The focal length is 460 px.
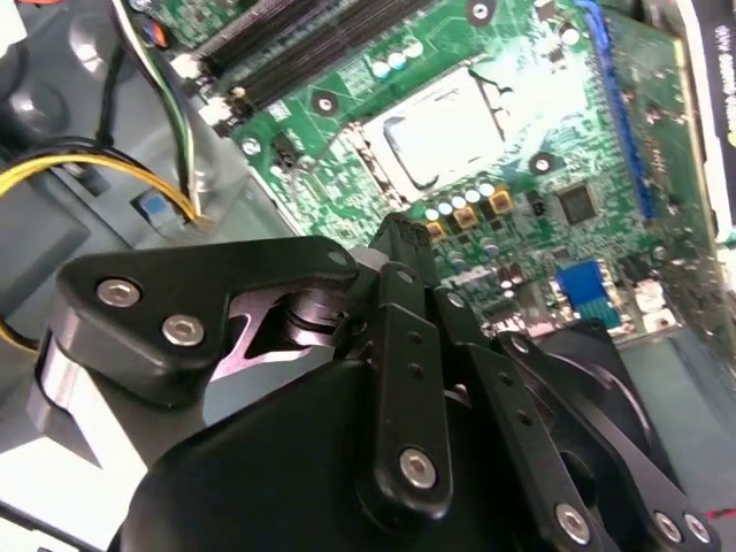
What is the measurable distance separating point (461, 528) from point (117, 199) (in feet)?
0.87

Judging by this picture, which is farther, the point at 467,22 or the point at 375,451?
the point at 467,22

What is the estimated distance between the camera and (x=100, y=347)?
0.07m

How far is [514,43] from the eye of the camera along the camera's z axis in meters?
0.19

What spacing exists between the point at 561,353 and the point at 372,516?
175 mm

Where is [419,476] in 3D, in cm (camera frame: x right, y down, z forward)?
(0.7, 2.8, 6.3)

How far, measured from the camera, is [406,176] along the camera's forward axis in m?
0.22

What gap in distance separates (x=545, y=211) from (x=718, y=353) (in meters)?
0.10

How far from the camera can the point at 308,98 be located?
0.21 m

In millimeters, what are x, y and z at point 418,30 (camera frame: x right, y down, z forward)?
(21, -101, 188)

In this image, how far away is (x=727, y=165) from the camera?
0.14 meters

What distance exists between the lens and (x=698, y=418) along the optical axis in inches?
7.79

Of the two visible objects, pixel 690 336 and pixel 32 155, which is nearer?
pixel 32 155

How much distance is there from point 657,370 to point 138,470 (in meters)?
0.23

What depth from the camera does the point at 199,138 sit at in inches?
9.26

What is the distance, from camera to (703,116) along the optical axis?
0.13m

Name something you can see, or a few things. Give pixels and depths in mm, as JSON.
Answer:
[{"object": "cpu", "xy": [443, 133], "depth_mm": 208}]

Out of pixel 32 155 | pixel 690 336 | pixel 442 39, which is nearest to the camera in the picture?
pixel 32 155
